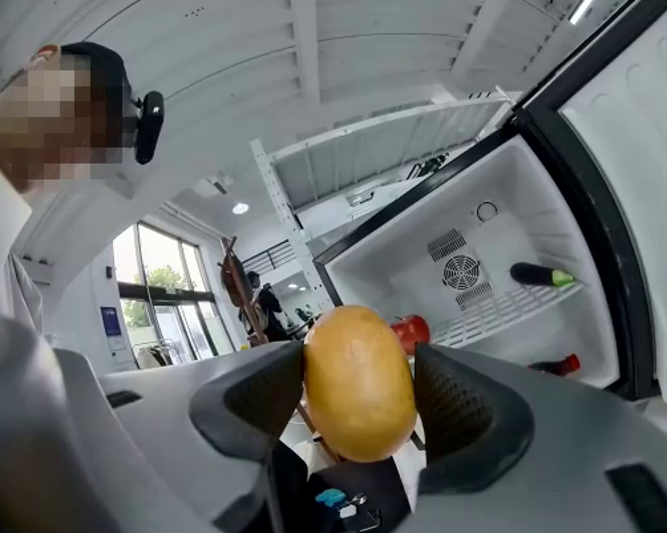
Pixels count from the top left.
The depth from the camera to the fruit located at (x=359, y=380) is 8.2 cm.
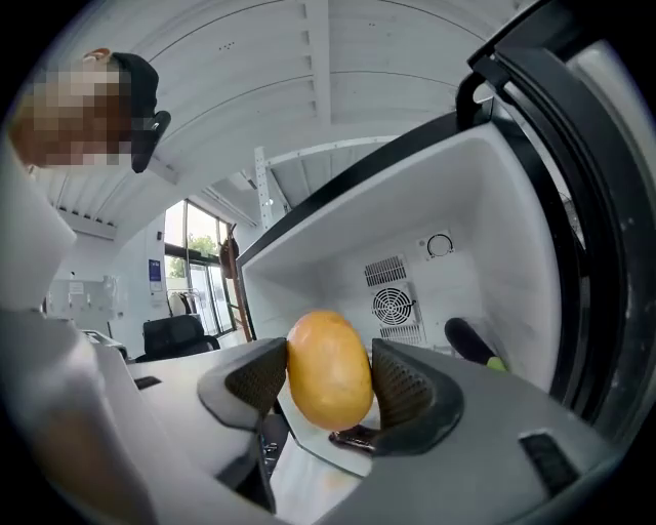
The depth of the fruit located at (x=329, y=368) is 8.0 cm.
